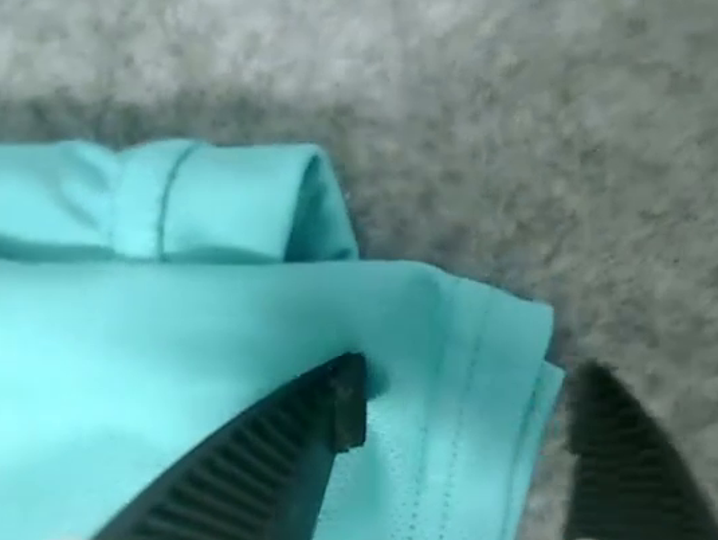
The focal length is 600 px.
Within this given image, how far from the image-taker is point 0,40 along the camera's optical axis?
10.7cm

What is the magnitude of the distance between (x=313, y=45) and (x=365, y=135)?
1.7 centimetres

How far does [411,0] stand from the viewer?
99mm

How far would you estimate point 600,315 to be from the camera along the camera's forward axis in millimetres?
111

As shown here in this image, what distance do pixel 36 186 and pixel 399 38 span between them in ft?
0.21

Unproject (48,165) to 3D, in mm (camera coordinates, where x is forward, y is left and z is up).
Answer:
(104, 51, 17)

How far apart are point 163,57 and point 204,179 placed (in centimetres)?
2.3

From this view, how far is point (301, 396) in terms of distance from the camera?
108 millimetres

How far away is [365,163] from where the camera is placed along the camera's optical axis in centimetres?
10.7

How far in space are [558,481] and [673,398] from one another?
28mm

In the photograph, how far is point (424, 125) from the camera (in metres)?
0.10

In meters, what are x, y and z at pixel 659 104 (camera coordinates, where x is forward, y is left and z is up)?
(0.100, -0.051, 0.028)

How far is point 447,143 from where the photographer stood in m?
0.10

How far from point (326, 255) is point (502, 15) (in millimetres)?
50

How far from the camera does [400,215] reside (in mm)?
109

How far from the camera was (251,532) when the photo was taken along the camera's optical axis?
85 millimetres

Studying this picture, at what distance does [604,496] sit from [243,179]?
0.07 metres

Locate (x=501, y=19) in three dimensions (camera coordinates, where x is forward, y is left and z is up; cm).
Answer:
(9.9, -2.3, 4.1)
